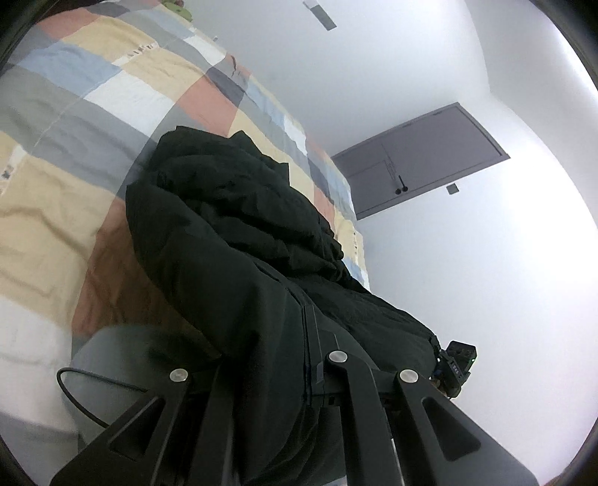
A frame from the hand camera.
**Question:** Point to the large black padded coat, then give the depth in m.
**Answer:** [239, 239], 0.21 metres

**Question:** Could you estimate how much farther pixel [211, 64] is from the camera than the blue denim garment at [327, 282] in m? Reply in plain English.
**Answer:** I don't see any blue denim garment in this image.

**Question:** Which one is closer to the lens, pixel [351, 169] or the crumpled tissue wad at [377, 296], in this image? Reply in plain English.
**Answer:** I can't find the crumpled tissue wad in this picture.

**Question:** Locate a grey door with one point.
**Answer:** [418, 164]

